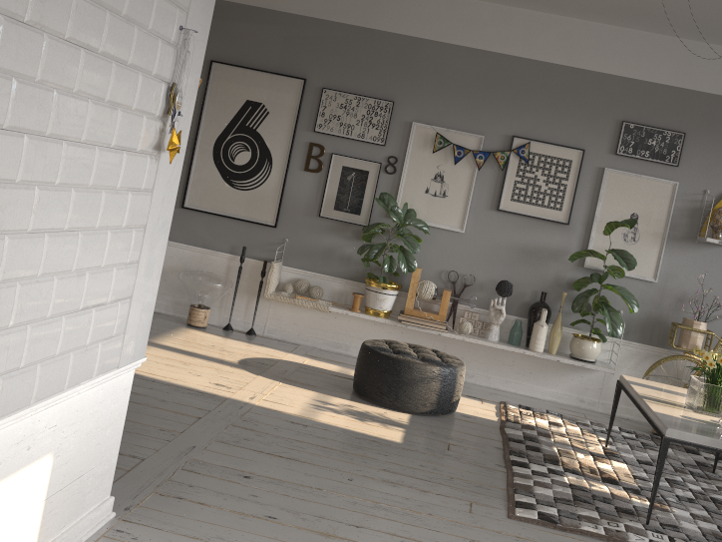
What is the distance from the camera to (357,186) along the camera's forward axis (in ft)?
23.3

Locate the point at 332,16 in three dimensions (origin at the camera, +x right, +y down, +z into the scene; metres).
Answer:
(-0.23, -2.06, 7.07)

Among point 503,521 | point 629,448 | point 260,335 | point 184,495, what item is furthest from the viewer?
point 260,335

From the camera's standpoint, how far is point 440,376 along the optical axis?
566 cm

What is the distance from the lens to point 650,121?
679 centimetres

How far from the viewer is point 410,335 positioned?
23.5 ft

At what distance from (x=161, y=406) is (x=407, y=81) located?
137 inches

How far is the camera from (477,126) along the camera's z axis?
697cm

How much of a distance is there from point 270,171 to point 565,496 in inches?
148

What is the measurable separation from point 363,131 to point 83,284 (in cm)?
473

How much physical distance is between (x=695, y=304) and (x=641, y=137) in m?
1.36

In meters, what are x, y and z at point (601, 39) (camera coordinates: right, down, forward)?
(1.90, -1.82, 6.79)

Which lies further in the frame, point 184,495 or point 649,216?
point 649,216

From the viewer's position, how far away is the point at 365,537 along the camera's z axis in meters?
3.55

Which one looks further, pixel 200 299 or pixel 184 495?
pixel 200 299

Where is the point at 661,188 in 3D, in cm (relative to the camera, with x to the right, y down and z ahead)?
(235, -65, 679)

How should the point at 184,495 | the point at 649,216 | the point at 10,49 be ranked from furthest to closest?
the point at 649,216, the point at 184,495, the point at 10,49

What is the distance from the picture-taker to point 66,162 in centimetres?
229

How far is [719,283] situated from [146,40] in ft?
18.0

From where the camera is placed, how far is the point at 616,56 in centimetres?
679

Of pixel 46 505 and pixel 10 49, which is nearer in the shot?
pixel 10 49

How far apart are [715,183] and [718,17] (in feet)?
4.56

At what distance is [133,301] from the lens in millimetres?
2987
